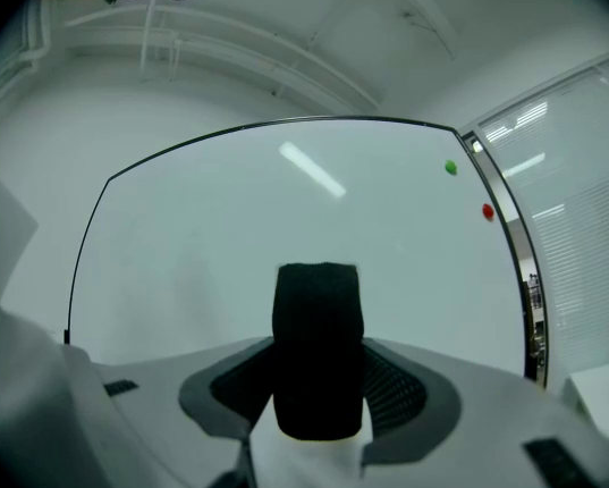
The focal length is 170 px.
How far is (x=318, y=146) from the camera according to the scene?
318 mm

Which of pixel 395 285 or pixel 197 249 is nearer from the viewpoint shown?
pixel 395 285

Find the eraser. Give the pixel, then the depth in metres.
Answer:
(319, 339), 0.086 metres

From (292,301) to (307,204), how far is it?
19.6cm

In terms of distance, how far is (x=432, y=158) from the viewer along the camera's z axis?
0.282m

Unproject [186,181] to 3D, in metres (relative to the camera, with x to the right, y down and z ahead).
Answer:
(-0.259, -0.138, 0.329)

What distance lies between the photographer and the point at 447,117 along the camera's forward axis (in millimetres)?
924

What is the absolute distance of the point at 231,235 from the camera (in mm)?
262

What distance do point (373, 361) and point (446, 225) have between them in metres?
0.267

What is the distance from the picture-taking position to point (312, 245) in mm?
240

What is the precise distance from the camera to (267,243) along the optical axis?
250 millimetres

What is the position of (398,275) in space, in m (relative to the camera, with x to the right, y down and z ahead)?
(0.127, 0.042, 0.209)

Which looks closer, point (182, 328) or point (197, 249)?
point (182, 328)

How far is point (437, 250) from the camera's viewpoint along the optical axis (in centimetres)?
21.4

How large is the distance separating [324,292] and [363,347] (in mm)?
38

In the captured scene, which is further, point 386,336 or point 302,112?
point 302,112

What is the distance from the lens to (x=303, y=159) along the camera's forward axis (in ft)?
1.008

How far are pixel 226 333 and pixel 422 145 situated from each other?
504 millimetres
